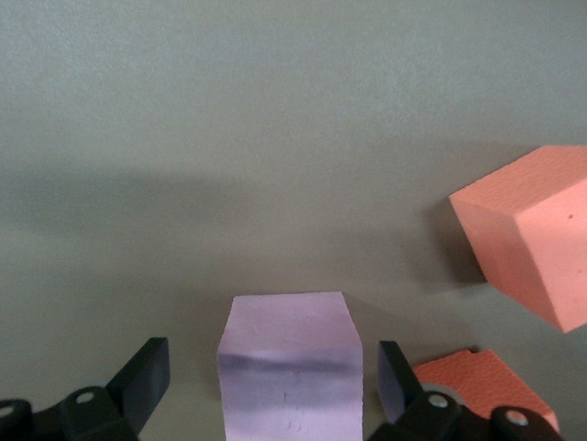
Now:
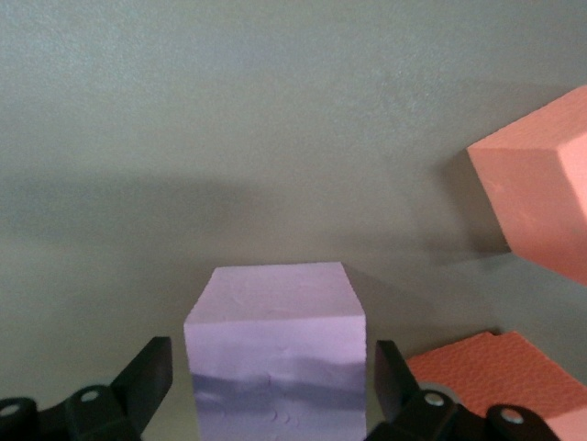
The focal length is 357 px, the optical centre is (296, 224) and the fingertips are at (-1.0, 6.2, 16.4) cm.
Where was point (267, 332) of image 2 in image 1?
[284, 360]
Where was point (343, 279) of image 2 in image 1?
[344, 310]
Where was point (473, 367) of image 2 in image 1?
[453, 381]
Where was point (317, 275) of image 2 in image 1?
[322, 305]
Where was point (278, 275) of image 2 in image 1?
[288, 304]
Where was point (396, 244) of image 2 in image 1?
[389, 275]
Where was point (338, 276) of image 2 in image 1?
[340, 306]
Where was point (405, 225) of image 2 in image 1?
[397, 259]
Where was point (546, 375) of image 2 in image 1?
[512, 389]
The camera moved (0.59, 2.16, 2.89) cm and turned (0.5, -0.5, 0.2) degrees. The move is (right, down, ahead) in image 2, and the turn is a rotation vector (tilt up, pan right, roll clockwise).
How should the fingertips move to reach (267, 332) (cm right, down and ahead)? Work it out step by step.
In image 1: (284, 360)
Lens distortion: small
Without the rotation = (284, 360) rotated by (-0.5, 0.5, -0.2) degrees = (288, 364)
Parallax in y = 364 - 332 = 32 px
Pixels from centre = 364 - 224 = 140 px
Depth = (focal length * move down - pixels from centre * move ahead) / parallax = (357 * 2.16 - 140 * 2.89) / 32 = (771.12 - 404.6) / 32 = 366.52 / 32 = 11.5 cm
Right of the camera = (x - centre x) * depth / focal length = (267 - 296) * 11.5 / 357 = -0.9 cm
Down from the camera = (y - centre y) * depth / focal length = (332 - 224) * 11.5 / 357 = 3.5 cm
From the fingertips = (right, down, depth) - fingertips = (-0.9, 3.5, 11.5) - (-1.0, 6.2, 16.4) = (0.1, -2.7, -4.9) cm
Between the fingers? no
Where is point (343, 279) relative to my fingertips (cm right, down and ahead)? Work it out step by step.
In image 1: (344, 310)
Lens distortion: small
Without the rotation = (344, 310) rotated by (-0.5, 0.5, -0.2) degrees = (348, 313)
Parallax in y = 313 - 279 = 34 px
Pixels from centre = 313 - 224 = 89 px
Depth = (focal length * move down - pixels from centre * move ahead) / parallax = (357 * 2.16 - 89 * 2.89) / 34 = (771.12 - 257.21) / 34 = 513.91 / 34 = 15.1 cm
Right of the camera = (x - centre x) * depth / focal length = (343 - 296) * 15.1 / 357 = 2.0 cm
Down from the camera = (y - centre y) * depth / focal length = (279 - 224) * 15.1 / 357 = 2.3 cm
From the fingertips = (right, down, depth) - fingertips = (2.0, 2.3, 15.1) - (-1.0, 6.2, 16.4) = (3.0, -3.9, -1.3) cm
Between the fingers? no
